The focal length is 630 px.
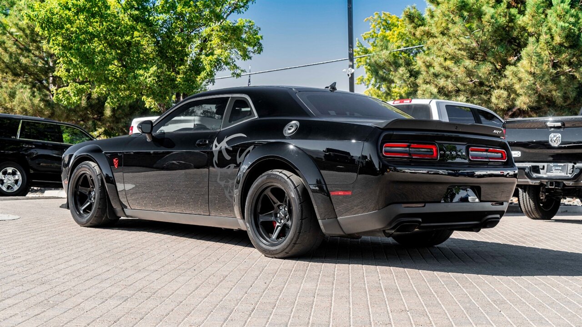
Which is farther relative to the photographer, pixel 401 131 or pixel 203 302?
pixel 401 131

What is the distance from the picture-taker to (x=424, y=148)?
5.07 metres

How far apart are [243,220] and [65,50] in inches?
857

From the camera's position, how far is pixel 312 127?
5.38m

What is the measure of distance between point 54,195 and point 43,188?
3795 mm

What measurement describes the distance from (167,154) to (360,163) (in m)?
2.51

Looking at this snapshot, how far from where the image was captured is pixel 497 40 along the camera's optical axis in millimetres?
20641

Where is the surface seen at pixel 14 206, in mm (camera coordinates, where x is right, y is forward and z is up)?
(-4818, 10977, -748)

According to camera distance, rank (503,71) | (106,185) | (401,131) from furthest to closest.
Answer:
1. (503,71)
2. (106,185)
3. (401,131)

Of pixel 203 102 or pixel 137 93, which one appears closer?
pixel 203 102

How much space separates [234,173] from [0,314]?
258 centimetres

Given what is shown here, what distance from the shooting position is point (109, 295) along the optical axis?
13.9ft

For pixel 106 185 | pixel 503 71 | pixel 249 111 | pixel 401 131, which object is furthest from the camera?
pixel 503 71

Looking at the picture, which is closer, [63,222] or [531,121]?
[63,222]

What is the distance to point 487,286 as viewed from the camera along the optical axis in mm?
4621

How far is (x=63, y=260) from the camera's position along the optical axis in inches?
218

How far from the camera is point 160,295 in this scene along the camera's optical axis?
4234mm

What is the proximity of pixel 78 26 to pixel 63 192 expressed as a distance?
11615mm

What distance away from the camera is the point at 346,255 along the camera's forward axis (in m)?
5.95

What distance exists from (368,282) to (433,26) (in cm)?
1882

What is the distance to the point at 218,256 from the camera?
19.1ft

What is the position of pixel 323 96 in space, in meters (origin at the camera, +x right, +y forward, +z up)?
(0.31, 6.14, 0.66)

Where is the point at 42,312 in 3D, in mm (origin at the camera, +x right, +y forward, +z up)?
(-1492, 3791, -896)
